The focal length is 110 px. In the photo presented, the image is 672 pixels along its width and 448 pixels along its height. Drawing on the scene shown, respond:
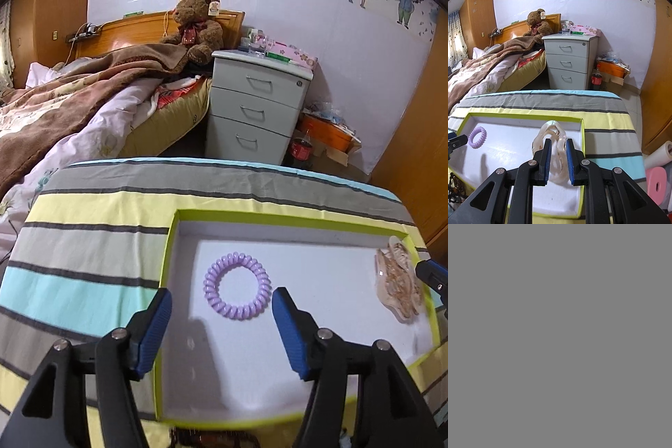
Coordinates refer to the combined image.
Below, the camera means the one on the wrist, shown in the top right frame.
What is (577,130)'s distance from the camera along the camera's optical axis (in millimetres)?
191

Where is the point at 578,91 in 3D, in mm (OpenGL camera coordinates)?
(51, 55, -278)

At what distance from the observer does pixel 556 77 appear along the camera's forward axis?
3.236ft

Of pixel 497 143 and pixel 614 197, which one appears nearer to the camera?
pixel 614 197

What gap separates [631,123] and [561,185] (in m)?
0.19

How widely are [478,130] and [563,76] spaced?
0.86 meters

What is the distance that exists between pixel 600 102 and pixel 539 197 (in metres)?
0.23

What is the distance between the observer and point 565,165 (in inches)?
4.77

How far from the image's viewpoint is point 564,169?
118mm

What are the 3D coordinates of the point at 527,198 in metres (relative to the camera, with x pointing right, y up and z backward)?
(-0.018, -0.048, -0.043)

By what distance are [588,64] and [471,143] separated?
2.833 ft

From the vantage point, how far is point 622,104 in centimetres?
23.7

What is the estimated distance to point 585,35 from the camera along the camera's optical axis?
72.6 cm

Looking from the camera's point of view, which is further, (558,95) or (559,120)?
(558,95)

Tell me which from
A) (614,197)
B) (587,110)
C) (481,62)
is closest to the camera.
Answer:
(614,197)

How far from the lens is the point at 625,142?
16.8 cm

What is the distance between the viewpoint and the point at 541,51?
0.87 meters
